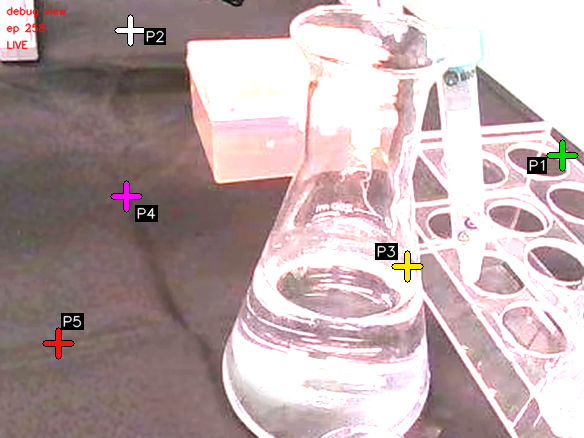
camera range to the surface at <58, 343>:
10.6in
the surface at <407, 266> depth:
8.4in
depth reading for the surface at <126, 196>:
14.0in
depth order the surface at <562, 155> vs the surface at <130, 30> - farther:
The surface at <130, 30>
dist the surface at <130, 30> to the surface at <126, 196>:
9.3in
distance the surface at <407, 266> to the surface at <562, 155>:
5.2in
